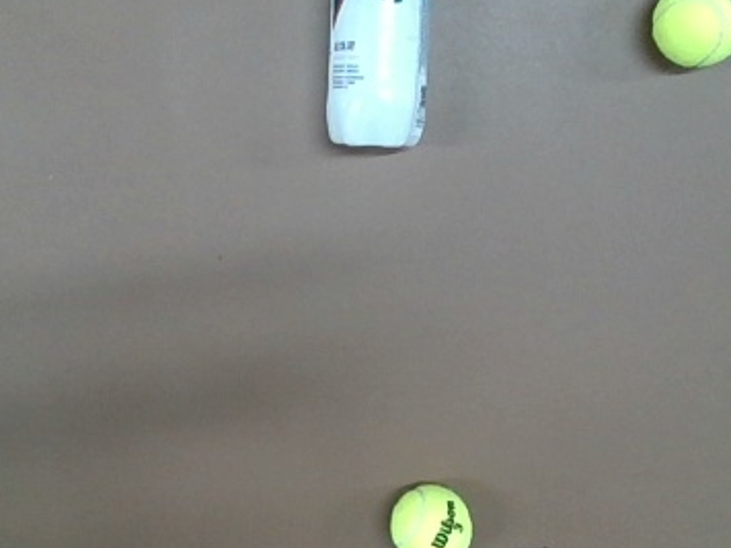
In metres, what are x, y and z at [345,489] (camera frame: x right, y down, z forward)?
(-0.018, 0.192, 0.707)

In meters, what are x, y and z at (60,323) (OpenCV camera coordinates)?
(-0.264, 0.043, 0.677)

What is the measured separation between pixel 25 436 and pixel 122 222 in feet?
0.71

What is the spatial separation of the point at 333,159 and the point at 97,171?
0.20 m

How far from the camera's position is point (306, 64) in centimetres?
64.0

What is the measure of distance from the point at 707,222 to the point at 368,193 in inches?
11.06

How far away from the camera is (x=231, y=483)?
2.313ft

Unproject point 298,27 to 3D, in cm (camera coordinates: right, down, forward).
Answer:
(-5.4, -19.8, 63.5)

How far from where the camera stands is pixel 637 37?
63.7 centimetres

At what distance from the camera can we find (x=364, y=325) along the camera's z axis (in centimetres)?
67.9

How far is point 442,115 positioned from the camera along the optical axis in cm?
64.9

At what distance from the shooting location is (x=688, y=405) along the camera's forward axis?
695mm

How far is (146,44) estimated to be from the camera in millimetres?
635

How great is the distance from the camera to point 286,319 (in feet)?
2.22

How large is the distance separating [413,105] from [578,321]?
0.772 feet

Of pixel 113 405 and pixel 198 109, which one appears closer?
pixel 198 109

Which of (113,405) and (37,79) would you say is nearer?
(37,79)

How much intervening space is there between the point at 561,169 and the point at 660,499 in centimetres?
30.8

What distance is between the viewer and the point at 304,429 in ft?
2.29

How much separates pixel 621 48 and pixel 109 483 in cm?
57.2
